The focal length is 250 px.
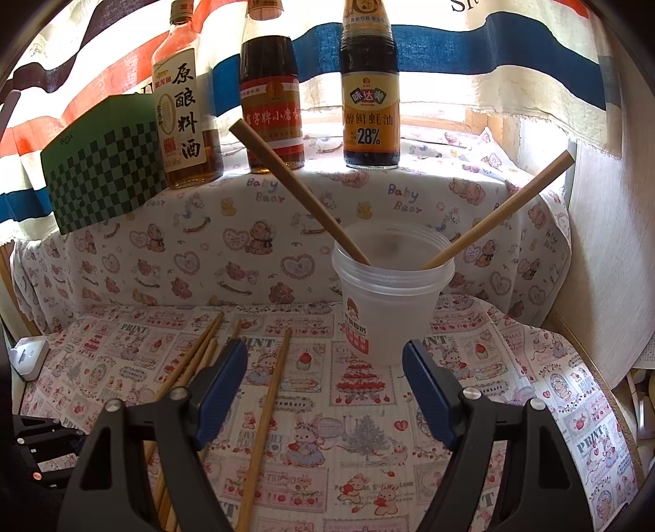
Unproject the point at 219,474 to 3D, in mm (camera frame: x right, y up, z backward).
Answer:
(-76, -142, -125)

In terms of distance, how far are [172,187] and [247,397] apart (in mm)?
241

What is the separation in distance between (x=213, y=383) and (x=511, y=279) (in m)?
0.324

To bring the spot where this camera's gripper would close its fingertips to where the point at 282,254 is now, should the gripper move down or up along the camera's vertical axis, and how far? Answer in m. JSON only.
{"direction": "up", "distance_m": 0.059}

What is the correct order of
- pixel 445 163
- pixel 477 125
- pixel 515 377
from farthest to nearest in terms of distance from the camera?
1. pixel 477 125
2. pixel 445 163
3. pixel 515 377

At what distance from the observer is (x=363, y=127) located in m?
0.203

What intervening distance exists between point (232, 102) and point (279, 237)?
17.1cm

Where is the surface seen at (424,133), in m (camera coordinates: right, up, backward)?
(0.145, 0.209, -0.302)

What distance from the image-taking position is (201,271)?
0.876ft

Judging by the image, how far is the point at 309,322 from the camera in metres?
0.266

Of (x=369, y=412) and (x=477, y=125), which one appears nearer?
(x=369, y=412)

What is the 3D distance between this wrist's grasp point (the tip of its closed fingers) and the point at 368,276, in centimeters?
5.5

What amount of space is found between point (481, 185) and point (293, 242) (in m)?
0.209

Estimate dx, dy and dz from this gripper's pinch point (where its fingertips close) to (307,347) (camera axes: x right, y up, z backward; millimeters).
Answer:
(-19, -32, -107)

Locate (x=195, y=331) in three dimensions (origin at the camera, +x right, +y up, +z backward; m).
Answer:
(-0.150, -0.063, -0.255)

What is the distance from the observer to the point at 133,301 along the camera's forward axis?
0.290 meters

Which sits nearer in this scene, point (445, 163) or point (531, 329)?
point (531, 329)

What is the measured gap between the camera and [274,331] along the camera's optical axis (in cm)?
25.5

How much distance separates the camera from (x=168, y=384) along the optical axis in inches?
7.48

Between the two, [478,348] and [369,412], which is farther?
[478,348]

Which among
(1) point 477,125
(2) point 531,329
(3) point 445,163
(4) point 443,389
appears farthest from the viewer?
(1) point 477,125

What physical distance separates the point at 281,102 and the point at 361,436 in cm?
29.7

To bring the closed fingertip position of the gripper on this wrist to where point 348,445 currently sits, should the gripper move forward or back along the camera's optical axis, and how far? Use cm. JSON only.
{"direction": "forward", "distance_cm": 2.1}

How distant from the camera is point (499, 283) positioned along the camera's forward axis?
0.267 meters

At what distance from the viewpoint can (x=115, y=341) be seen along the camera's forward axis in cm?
23.3

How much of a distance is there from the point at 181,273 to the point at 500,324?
37.6 centimetres

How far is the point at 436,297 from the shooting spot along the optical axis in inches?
6.78
